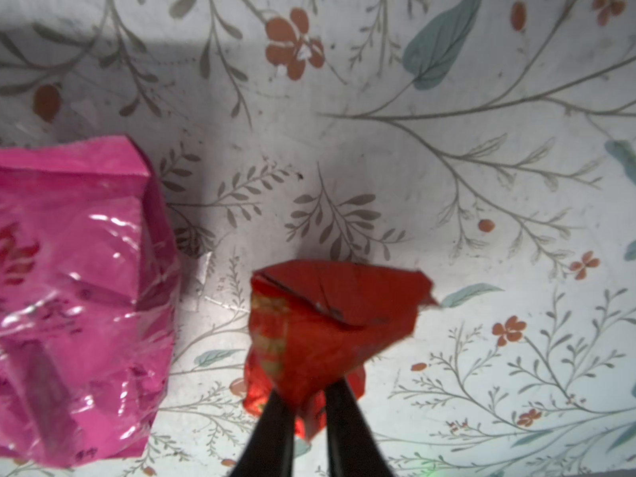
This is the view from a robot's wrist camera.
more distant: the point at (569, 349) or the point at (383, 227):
point at (569, 349)
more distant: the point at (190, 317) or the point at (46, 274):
point at (190, 317)
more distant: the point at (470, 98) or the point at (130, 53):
point at (470, 98)
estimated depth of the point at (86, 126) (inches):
3.5
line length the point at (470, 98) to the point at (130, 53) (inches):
4.7
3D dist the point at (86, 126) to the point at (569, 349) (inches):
10.2
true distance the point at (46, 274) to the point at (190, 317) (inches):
2.6
